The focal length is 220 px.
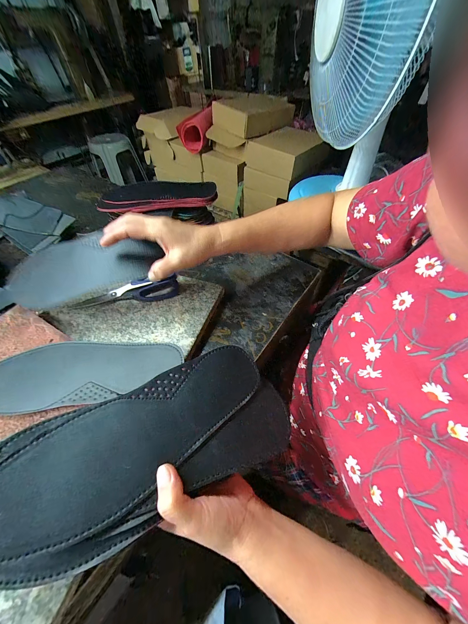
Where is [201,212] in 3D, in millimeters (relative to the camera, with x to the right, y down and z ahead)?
(-76, -233, 517)

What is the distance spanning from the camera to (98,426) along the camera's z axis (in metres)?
0.21

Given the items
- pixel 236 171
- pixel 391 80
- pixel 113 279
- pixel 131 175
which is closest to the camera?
pixel 113 279

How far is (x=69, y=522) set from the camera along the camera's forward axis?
0.547 feet

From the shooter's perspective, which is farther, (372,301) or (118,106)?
(118,106)

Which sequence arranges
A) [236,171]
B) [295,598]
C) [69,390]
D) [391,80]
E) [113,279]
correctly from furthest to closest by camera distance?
[236,171] → [391,80] → [113,279] → [69,390] → [295,598]

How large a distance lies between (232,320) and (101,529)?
27.1 cm

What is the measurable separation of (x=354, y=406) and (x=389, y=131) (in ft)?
2.70

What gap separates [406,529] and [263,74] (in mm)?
2104

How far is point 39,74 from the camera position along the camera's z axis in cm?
173.3

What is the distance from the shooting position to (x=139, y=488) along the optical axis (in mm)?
188

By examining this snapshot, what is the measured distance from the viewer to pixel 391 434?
0.19m

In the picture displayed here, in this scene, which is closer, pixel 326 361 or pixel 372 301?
pixel 372 301

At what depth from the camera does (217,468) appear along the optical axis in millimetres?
209

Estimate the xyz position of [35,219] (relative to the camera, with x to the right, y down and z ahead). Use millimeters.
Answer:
(-481, -224, 534)

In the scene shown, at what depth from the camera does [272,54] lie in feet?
4.54

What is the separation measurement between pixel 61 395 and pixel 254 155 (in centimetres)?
91.3

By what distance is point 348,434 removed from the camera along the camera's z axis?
8.97 inches

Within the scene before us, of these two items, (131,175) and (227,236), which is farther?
(131,175)

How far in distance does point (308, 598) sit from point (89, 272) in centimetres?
42.6

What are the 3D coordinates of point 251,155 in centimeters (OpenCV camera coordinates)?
(6.5, -57.4, 80.9)

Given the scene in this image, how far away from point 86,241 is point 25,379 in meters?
0.20

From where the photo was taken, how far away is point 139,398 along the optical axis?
0.739 ft
